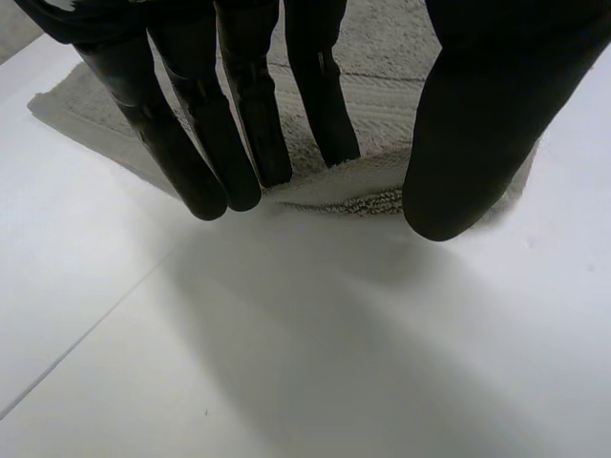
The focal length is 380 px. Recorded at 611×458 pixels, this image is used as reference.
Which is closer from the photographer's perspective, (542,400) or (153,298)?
(542,400)

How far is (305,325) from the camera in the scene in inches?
5.65

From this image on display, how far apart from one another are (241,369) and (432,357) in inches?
2.75

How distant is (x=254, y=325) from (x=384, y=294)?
5.3 centimetres

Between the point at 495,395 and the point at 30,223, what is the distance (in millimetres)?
273

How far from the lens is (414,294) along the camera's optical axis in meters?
0.14

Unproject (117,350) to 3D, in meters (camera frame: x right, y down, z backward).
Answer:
(-0.082, 0.052, -0.162)

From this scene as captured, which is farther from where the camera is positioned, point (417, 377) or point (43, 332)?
point (43, 332)

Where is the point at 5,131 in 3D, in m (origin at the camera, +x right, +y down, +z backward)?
(-0.281, -0.094, -0.346)

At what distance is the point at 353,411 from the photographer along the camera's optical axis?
0.404 feet

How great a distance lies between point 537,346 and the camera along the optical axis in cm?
12.1

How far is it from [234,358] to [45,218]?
17.7cm

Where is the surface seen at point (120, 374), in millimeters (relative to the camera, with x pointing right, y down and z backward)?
(-78, 60, -156)

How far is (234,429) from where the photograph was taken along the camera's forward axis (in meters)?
0.13

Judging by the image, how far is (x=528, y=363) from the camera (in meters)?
0.12

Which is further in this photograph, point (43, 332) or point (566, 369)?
point (43, 332)

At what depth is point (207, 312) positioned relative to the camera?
15.9 centimetres

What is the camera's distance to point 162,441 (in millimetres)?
136

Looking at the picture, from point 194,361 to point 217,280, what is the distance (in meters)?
0.04

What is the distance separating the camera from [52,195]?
0.25 m

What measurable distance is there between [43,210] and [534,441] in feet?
0.93
